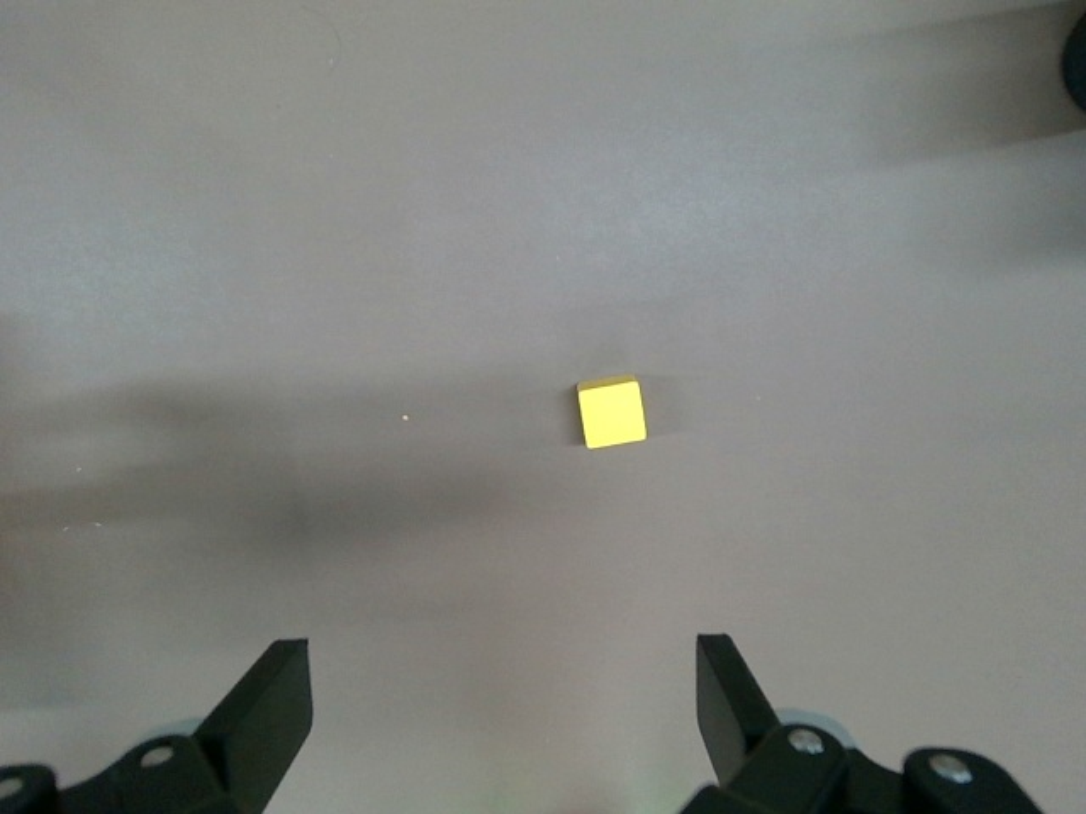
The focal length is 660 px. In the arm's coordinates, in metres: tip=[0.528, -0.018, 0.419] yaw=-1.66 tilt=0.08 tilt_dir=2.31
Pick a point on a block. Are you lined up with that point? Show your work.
Block: at (611, 414)
Spot straight below the gripper: (555, 393)
Offset right in the picture ≈ 0.047 m
Offset up in the picture ≈ -0.011 m
Picture right, in the arm's axes = (cos(yaw), sin(yaw)) = (cos(-1.66), sin(-1.66)) = (-0.089, -0.996)
Picture up, in the arm's axes = (-sin(yaw), cos(yaw)) = (0.996, -0.089)
Move = offset right * picture right + offset up * picture up = 0.047 * (-0.089, -0.996) + (-0.011) * (0.996, -0.089) = (-0.015, -0.046) m
Target = tip + move = (0.528, -0.018) + (-0.015, -0.046) = (0.513, -0.064) m
Length of the move = sqrt((-0.015)^2 + (-0.046)^2) = 0.048 m
Lined up (within 0.02 m)? 0.048 >= 0.02, so no
